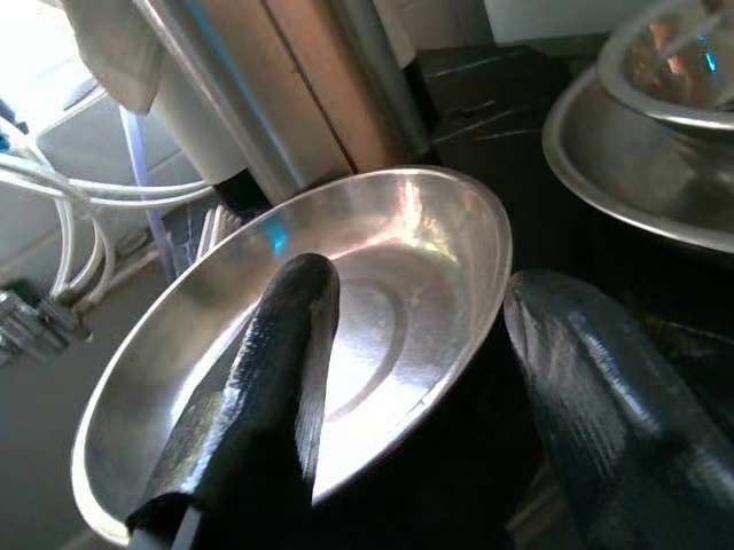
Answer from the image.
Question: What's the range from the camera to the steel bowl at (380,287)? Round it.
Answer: It's roughly 21 cm from the lens.

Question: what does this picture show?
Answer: a close-up of a gripper's two dark fingers at a shiny, shallow metal dish, with more metal dishware nearby.

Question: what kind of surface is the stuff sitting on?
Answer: it's a dark, black surface with some pale streaks, like a stone countertop.

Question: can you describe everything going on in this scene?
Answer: two dark gripper fingers reach in from the bottom, with one of them over a shallow, shiny metal dish. more metal dishware sits at the upper right on a dark surface. behind the dish there's a brown and silver object, and some white cables or tubes hang on the left.

